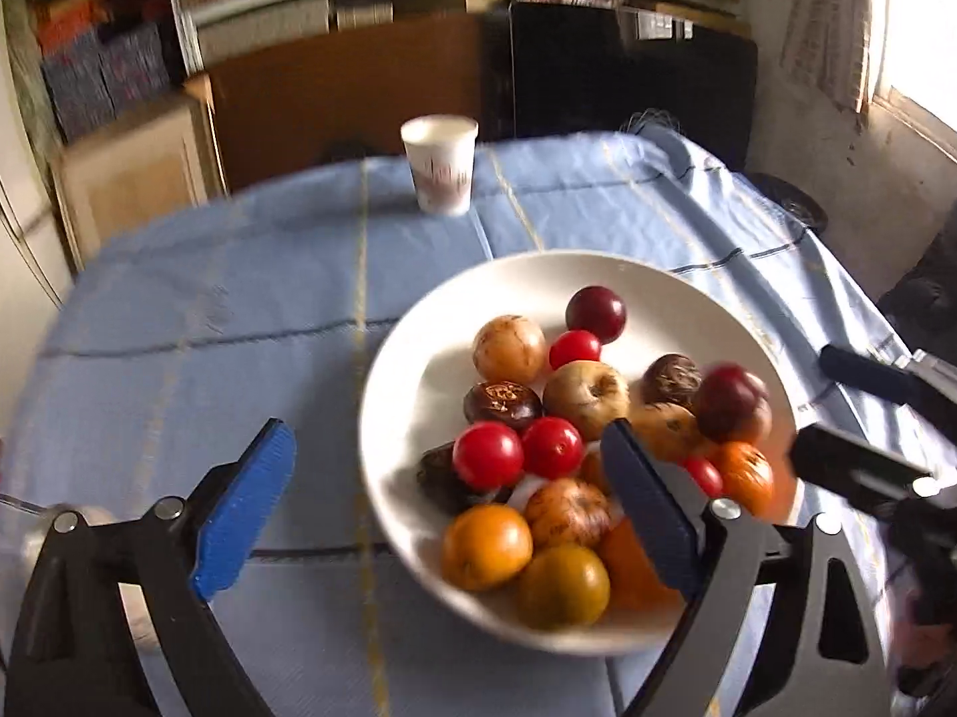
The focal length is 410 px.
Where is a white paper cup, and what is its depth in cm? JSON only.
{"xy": [439, 143], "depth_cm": 34.3}
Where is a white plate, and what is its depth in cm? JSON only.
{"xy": [421, 375], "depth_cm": 24.2}
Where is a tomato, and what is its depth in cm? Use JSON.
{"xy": [580, 345], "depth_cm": 22.6}
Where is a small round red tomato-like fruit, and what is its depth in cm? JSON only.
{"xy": [551, 438], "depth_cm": 17.2}
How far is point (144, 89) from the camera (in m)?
0.882
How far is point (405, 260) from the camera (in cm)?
35.2
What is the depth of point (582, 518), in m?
0.151
